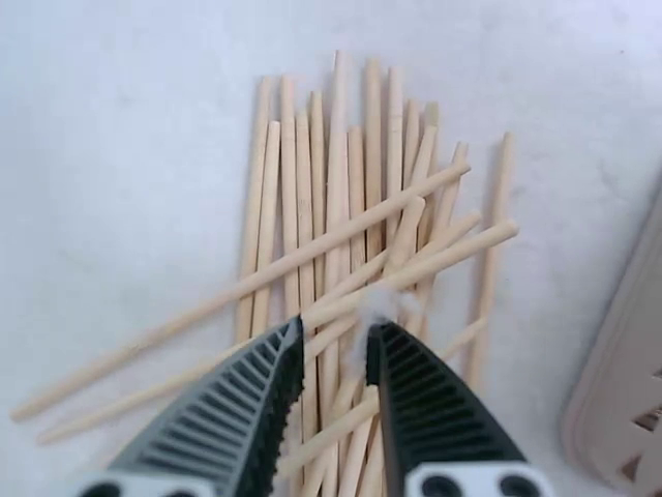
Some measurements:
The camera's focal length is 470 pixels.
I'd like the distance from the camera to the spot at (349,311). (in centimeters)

16.3 cm, roughly.

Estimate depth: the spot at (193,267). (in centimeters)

About 17.9 cm from the camera.

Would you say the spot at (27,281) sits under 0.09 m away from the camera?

No

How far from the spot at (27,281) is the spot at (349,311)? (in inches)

Straight line: 5.0 in.

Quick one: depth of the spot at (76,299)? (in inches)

7.1 in from the camera.

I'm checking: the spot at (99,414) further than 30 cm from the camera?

No

